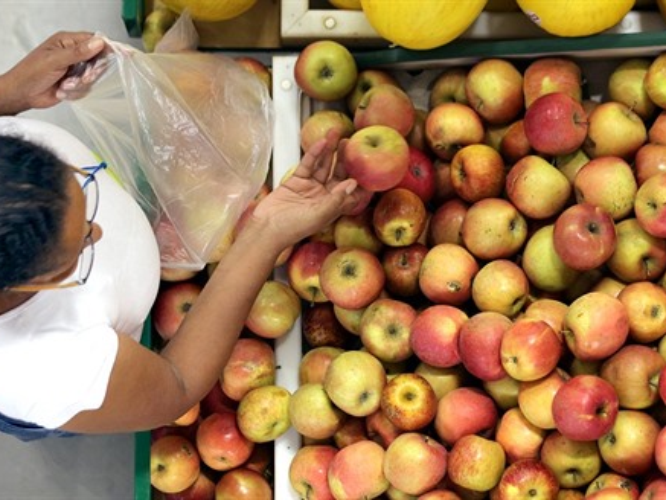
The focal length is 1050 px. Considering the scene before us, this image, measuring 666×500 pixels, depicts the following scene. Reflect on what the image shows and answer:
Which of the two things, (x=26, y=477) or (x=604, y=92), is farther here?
(x=26, y=477)

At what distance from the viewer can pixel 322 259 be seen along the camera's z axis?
6.16 ft

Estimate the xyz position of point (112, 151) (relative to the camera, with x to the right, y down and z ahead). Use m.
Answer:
(-0.40, -0.18, 1.89)

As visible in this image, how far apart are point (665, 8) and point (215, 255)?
0.90 m

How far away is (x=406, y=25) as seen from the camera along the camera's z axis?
68.2 inches

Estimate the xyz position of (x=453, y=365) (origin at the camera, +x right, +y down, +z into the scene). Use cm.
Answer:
(20, 19, 179)

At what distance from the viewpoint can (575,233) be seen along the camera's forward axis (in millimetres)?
1673

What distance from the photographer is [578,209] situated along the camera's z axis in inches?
66.5

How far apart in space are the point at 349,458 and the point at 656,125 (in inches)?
30.3

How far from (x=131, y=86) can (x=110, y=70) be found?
0.04 metres

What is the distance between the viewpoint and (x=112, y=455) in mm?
2325

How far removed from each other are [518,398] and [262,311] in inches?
18.5

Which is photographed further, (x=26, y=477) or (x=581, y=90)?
(x=26, y=477)

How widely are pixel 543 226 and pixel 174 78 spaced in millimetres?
695

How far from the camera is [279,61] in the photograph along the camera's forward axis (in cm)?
196

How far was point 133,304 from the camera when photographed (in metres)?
1.57

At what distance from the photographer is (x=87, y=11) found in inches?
96.3

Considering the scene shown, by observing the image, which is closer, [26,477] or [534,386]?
[534,386]

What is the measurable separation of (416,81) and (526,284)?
0.47 meters

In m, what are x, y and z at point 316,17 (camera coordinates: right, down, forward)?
(-0.03, -0.43, 1.95)

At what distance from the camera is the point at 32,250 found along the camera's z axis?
114 centimetres
